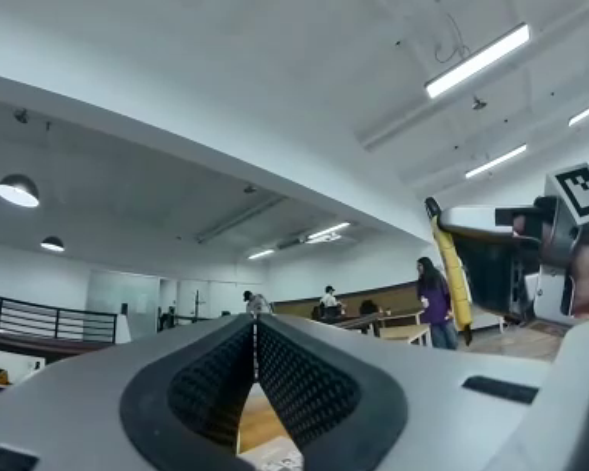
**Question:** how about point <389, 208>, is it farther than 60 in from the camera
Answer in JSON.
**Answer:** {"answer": true}

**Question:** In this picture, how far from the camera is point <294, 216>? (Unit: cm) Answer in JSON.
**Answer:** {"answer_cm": 589.9}

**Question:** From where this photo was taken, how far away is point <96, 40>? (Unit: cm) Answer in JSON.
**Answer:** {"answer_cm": 84.7}

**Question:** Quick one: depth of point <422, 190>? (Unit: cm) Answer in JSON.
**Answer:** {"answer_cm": 497.6}

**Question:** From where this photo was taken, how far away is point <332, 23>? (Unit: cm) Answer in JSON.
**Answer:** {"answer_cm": 189.2}

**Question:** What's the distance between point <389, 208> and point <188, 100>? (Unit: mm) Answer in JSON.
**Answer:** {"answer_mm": 3144}

